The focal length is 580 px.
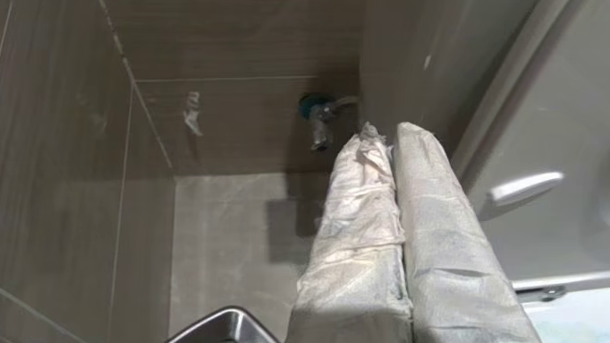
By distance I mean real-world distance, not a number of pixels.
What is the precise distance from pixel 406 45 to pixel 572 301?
11.65 inches

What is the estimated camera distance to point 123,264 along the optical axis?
0.71 metres

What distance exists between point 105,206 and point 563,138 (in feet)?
1.63

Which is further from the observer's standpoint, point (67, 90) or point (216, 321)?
point (216, 321)

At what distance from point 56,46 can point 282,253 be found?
0.55 metres

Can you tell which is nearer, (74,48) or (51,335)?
(51,335)

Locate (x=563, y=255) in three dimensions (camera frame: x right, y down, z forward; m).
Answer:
(0.197, 0.064, 0.430)

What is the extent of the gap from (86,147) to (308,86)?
1.119 ft

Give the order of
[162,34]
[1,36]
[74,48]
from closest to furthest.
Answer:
1. [1,36]
2. [74,48]
3. [162,34]

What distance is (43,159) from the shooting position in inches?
18.85

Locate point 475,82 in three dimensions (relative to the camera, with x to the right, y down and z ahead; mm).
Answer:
(99, -51, 331)

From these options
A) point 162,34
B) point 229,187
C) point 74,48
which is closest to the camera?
point 74,48

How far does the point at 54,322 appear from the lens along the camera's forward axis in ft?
1.59

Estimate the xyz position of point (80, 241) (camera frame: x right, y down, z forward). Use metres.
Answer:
(-0.211, 0.066, 0.558)

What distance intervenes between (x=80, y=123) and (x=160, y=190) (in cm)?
35.8

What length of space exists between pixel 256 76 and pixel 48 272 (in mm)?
408

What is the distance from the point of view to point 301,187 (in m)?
1.04

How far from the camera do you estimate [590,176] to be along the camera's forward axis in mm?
335

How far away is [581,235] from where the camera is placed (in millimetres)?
404

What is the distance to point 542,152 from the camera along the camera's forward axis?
0.32m

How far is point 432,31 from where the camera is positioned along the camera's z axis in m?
0.32

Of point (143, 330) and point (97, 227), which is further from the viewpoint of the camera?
point (143, 330)

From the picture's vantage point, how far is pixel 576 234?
15.78 inches
